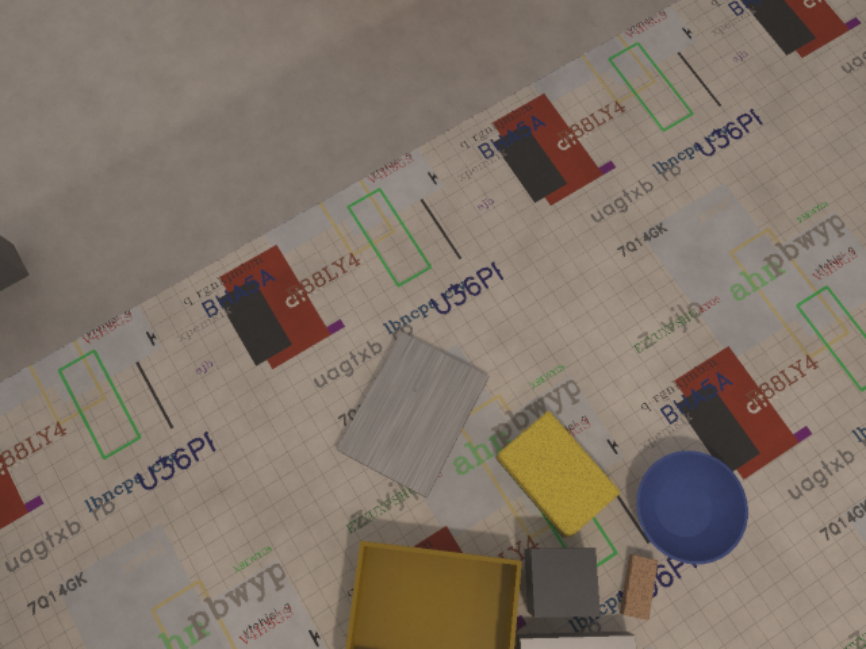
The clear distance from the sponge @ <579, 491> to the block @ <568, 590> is 10 millimeters.
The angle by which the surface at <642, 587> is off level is 0°.
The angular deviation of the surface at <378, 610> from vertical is 90°.
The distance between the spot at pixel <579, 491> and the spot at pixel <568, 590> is 98 millimeters.
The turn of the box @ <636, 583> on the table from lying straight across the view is 77°.
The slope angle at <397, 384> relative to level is 0°.
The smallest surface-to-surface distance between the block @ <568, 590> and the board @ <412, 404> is 112 millimeters.
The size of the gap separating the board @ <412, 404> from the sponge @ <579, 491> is 45 millimeters.
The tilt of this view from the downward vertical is 15°.
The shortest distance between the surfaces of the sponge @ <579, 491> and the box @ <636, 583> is 54 millimeters.
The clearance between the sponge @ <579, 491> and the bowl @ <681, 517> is 17 millimeters.
